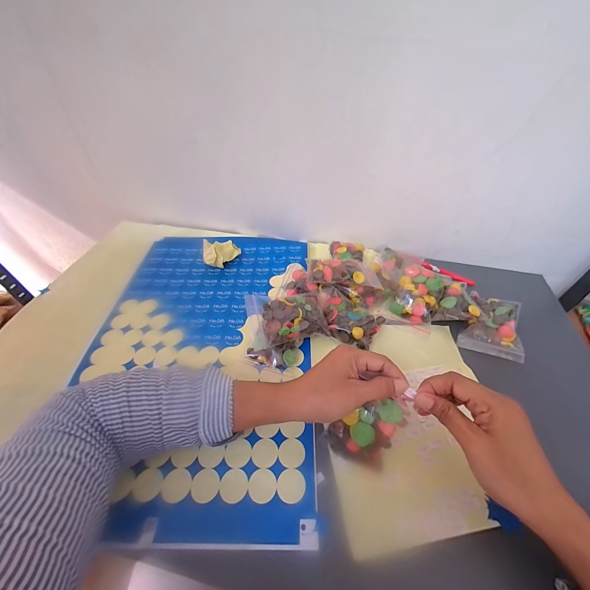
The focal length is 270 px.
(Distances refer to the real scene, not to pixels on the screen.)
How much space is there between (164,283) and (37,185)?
40.1cm

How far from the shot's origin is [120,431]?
9.77 inches

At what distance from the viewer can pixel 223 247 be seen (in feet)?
1.573

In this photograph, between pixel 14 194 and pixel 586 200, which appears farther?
pixel 14 194

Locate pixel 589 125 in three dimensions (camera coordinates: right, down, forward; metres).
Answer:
(0.383, -0.221, 0.351)

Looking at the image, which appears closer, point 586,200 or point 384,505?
point 384,505

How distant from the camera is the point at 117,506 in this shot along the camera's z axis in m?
0.256

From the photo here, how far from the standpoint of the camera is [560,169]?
387 millimetres

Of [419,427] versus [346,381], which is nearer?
[346,381]

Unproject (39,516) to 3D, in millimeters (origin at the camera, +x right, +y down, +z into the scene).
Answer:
(-160, 138, 168)

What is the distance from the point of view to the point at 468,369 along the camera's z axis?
350 millimetres

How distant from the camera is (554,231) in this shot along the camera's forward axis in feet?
1.408

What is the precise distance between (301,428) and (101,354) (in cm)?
28.5

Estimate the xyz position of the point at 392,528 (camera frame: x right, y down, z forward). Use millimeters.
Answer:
(93, 221, 255)

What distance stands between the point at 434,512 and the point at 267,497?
162 millimetres

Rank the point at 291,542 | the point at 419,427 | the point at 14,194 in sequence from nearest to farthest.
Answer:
the point at 291,542
the point at 419,427
the point at 14,194

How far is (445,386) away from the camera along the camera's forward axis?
250 millimetres

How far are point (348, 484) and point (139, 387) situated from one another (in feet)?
0.763

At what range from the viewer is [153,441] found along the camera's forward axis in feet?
0.858

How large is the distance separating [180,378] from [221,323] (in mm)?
135

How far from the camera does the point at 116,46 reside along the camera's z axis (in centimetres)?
52.8

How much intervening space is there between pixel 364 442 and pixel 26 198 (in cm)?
79.8

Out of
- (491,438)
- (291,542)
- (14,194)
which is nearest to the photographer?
(491,438)
